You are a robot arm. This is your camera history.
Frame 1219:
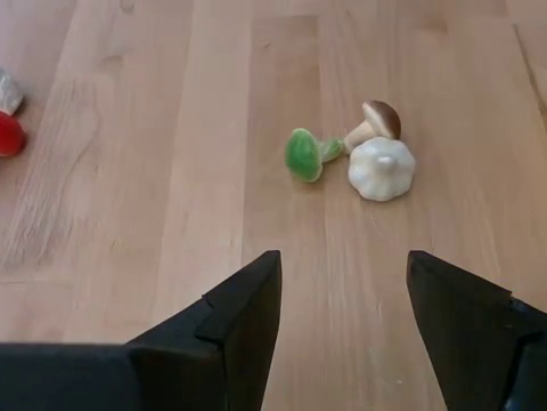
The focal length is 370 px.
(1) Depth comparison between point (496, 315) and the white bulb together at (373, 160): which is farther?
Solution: white bulb together at (373, 160)
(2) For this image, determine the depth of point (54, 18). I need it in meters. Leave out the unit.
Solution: 0.307
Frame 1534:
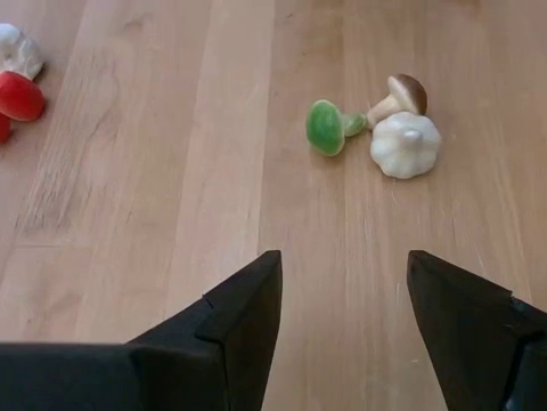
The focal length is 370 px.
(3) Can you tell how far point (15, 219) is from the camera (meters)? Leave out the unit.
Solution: 0.232
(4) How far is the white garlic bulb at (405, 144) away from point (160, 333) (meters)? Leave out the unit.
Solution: 0.158
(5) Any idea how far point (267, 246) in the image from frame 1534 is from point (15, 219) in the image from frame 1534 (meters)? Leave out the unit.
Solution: 0.151
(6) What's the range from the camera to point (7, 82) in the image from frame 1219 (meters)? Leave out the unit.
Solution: 0.259
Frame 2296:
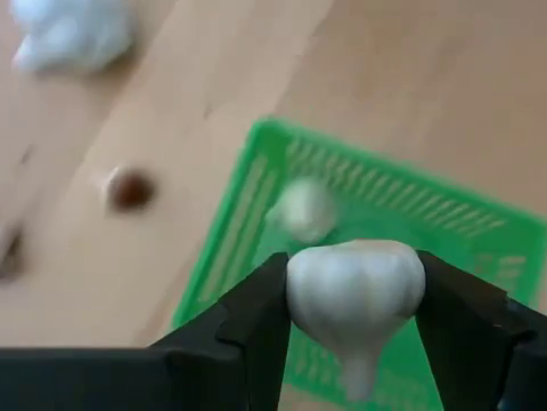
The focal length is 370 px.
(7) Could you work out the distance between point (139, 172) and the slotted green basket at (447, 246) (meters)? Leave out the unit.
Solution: 0.197
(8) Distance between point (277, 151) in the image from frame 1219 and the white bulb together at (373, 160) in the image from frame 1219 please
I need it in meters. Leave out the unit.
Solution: 0.065
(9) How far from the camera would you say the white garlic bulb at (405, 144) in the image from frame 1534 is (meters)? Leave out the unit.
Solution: 0.184
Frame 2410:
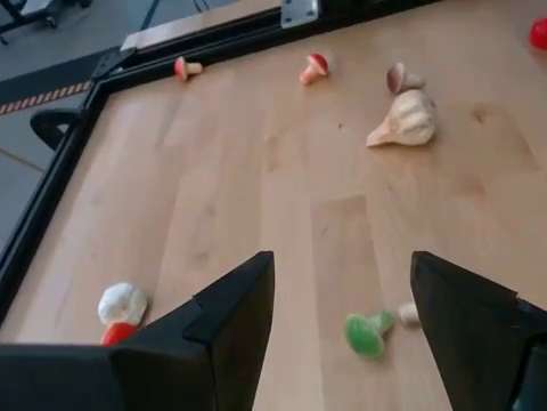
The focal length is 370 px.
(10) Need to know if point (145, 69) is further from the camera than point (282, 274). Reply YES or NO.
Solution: YES
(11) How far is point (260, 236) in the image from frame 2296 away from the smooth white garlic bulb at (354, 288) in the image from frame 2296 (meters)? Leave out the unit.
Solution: 0.143
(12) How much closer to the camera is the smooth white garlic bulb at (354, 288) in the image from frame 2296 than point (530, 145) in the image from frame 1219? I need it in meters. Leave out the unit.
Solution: 0.126
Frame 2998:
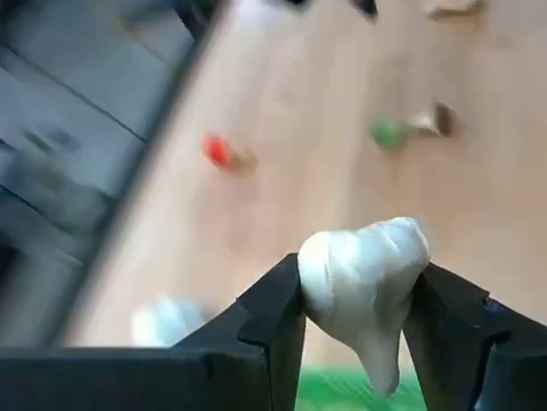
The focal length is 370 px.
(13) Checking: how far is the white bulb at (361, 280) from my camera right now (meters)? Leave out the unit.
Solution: 0.079
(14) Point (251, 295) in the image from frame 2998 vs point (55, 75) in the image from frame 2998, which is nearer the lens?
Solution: point (251, 295) in the image from frame 2998
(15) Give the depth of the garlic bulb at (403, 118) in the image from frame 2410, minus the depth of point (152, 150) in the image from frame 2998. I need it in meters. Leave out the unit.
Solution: -0.230
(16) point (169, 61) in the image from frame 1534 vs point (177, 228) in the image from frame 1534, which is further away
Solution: point (169, 61) in the image from frame 1534
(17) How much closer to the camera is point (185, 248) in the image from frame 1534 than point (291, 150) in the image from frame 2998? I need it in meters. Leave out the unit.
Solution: 0.192
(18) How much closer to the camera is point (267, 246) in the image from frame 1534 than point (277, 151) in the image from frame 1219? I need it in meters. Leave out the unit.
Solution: 0.031
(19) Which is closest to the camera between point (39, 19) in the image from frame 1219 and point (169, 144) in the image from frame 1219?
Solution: point (169, 144) in the image from frame 1219
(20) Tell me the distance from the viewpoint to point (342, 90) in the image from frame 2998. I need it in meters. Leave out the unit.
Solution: 0.408
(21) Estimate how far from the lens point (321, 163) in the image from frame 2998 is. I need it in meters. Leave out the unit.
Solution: 0.370
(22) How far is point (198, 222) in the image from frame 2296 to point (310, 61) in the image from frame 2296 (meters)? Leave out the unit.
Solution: 0.126
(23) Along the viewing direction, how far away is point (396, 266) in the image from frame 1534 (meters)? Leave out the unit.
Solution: 0.187
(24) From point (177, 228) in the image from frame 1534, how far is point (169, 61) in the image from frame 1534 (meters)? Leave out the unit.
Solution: 0.121
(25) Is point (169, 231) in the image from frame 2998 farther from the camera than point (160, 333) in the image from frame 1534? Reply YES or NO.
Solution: YES
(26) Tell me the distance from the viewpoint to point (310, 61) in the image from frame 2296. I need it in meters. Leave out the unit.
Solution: 0.241
